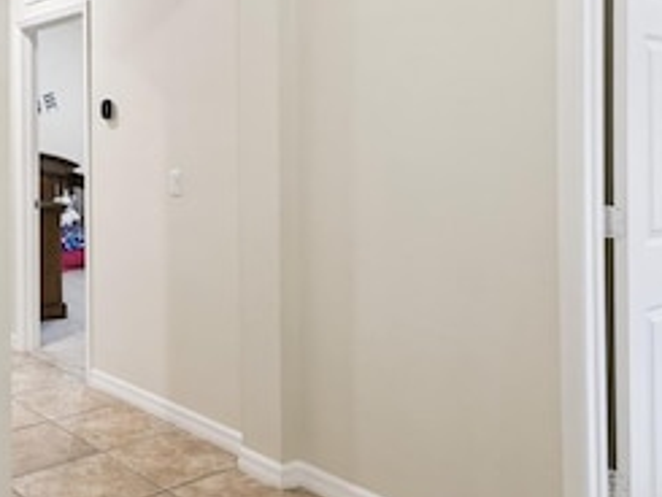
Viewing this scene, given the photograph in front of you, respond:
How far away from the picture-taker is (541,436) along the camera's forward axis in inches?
105

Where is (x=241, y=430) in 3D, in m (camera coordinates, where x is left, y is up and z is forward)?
(0.42, -0.79, 3.53)

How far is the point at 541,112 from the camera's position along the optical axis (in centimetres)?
253

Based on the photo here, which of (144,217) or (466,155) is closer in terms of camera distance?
(466,155)

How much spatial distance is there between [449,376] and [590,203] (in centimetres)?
77

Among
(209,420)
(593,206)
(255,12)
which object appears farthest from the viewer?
(209,420)

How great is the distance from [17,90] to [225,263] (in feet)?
6.82

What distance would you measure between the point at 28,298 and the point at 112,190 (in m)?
1.28

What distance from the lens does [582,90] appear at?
2.44m

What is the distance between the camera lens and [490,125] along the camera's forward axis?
2.64 metres

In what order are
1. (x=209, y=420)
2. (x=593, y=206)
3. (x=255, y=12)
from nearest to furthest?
1. (x=593, y=206)
2. (x=255, y=12)
3. (x=209, y=420)

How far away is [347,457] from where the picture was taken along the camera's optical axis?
126 inches

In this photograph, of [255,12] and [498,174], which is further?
[255,12]

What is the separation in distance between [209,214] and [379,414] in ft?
3.96

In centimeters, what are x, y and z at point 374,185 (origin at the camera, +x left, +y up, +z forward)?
(-14, 25, 297)

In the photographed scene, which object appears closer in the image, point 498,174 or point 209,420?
point 498,174

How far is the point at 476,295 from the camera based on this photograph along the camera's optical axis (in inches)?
108

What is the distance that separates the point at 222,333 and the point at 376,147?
1273 mm

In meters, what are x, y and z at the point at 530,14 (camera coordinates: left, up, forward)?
(-0.60, 0.74, 2.51)

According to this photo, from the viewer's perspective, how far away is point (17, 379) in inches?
176

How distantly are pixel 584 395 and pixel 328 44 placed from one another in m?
1.49

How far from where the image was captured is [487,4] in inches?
102

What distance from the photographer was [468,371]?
2.81m
